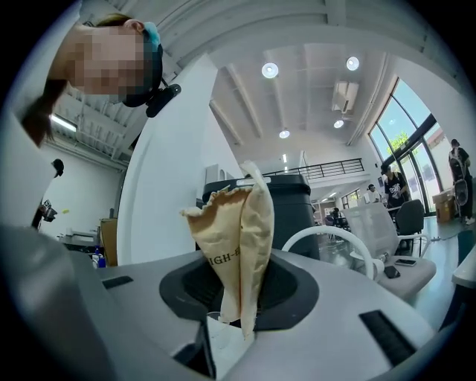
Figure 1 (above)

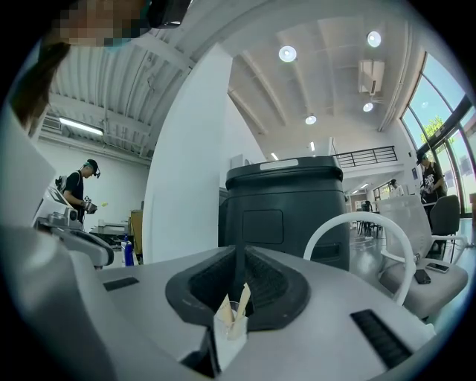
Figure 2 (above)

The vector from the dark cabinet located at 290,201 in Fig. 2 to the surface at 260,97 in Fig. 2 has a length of 5.0m.
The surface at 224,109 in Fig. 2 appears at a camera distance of 0.6m.
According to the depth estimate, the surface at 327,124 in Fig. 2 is 3.8m from the camera.
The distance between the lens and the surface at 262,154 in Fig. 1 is 5.6m.
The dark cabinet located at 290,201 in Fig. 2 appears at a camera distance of 0.4m.
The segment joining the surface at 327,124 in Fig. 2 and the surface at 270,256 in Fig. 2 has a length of 6.1m.
